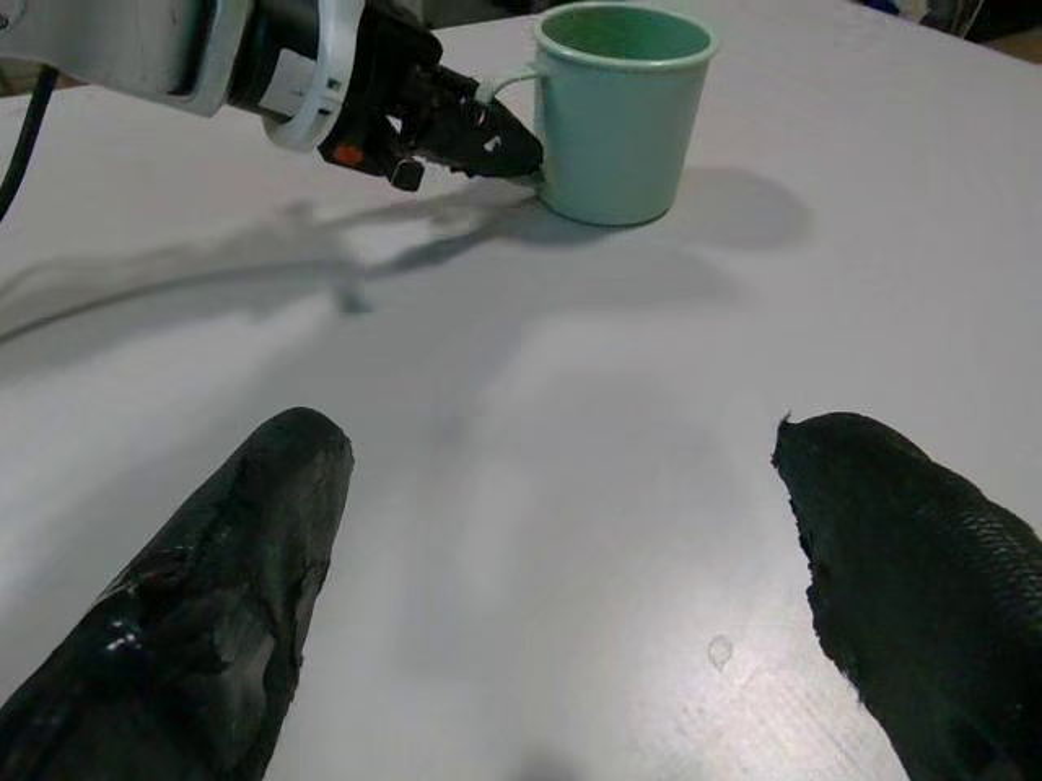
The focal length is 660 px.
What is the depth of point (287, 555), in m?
0.075
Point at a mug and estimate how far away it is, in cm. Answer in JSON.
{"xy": [616, 72], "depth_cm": 28.1}
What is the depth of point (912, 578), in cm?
7.0
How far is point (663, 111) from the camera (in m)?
0.297
